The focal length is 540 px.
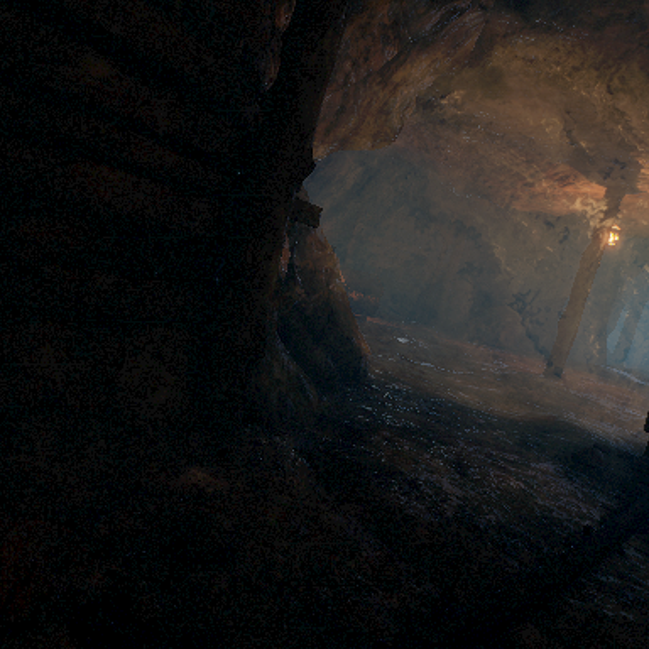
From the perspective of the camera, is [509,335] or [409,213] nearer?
[509,335]

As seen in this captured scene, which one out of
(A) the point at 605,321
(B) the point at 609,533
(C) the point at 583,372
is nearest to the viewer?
(B) the point at 609,533

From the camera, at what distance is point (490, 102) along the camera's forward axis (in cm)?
940

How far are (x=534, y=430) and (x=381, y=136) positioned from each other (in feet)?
15.8

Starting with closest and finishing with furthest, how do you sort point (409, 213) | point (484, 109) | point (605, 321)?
1. point (484, 109)
2. point (409, 213)
3. point (605, 321)

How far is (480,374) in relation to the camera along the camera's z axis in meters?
10.4

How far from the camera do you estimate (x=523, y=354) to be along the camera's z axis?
18393 mm

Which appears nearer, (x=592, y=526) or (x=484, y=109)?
(x=592, y=526)

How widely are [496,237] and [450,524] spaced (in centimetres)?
1819

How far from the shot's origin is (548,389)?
10.2 meters

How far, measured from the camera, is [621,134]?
31.2 feet

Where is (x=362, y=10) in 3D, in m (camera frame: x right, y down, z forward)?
(0.36, -3.13, 5.41)

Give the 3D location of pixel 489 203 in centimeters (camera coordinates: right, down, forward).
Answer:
(510, -381, 1761)

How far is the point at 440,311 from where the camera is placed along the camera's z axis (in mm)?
19241

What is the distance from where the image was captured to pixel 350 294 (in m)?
16.2

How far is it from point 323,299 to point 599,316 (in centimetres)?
1966

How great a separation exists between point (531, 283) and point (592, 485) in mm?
17968

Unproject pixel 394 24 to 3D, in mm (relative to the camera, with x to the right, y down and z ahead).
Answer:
(757, -3327, 6052)

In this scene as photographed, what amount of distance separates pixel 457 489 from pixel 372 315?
1316 cm

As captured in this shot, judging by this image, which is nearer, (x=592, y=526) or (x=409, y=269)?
(x=592, y=526)

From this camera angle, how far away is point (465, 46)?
7.63 metres

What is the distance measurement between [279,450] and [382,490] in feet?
2.32

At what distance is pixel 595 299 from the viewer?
23.1 metres
